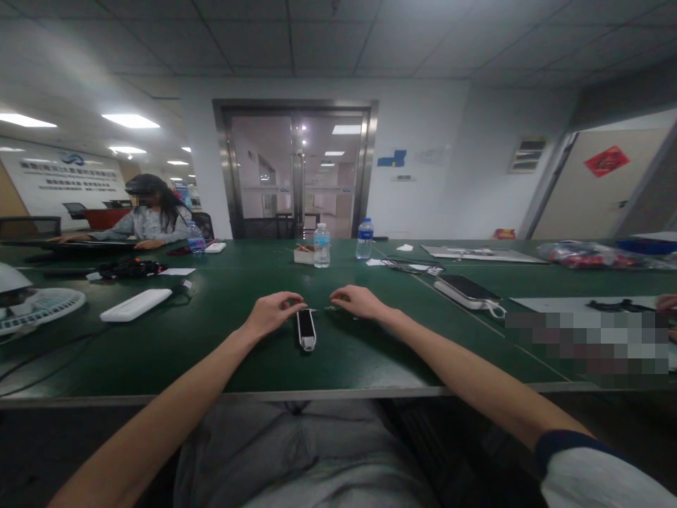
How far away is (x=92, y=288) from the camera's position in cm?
59.2

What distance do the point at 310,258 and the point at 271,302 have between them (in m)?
0.490

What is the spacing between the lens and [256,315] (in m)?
0.370

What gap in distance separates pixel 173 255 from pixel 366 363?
1164 millimetres

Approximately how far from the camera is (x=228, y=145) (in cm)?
273.0

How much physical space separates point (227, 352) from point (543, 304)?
737 millimetres

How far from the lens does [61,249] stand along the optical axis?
31.50 inches

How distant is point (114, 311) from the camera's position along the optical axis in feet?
1.360

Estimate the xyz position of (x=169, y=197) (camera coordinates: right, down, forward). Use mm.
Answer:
(-1109, -494, 1344)

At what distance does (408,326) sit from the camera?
377 mm

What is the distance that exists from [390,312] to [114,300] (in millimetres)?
732

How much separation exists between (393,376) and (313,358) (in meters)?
0.125

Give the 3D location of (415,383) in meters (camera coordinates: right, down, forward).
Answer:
(0.110, 0.251, 0.341)

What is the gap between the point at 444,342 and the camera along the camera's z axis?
0.341m

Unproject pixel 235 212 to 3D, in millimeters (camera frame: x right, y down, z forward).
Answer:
(-1461, -776, 3008)

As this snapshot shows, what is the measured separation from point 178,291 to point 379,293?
64.2 centimetres

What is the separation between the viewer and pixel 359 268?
97.1cm

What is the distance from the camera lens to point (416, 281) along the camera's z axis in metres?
0.759
